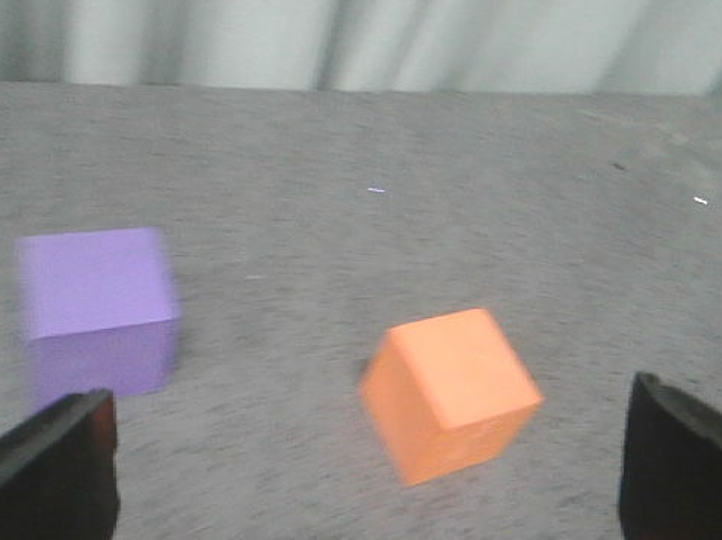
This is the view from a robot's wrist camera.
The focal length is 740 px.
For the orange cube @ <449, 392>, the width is 83 mm.
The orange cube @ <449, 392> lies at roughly 353 mm from the camera.
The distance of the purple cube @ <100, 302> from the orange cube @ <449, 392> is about 166 mm.
